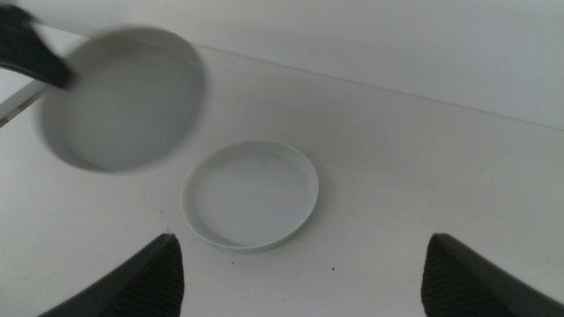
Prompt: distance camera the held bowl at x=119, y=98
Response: 43.1 cm.

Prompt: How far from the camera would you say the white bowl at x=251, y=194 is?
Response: 55.3 cm.

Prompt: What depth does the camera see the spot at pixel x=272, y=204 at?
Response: 53.8 cm.

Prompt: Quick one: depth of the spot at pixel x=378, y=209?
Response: 53.0 cm.

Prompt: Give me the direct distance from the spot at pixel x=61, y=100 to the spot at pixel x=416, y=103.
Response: 50.8 cm.

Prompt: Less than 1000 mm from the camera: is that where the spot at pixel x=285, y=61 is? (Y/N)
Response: Y.

